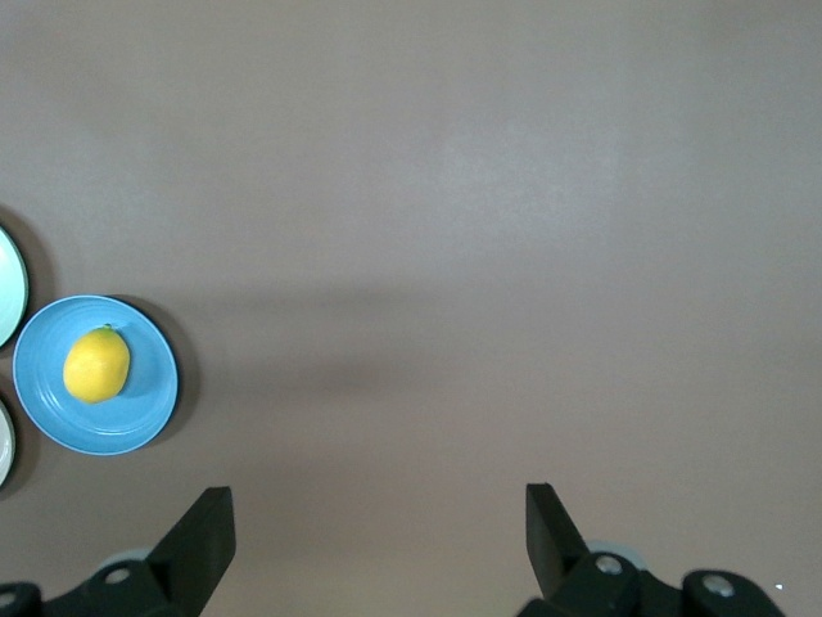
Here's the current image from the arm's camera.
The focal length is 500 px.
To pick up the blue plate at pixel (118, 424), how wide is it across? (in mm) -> 193
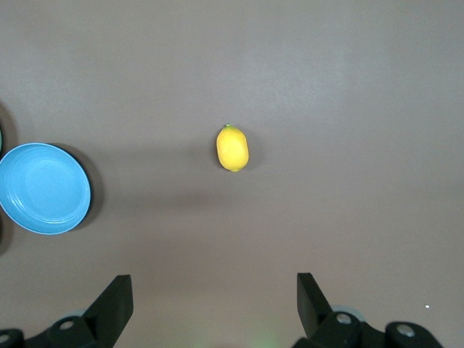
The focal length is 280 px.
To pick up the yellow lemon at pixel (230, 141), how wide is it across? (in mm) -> 55
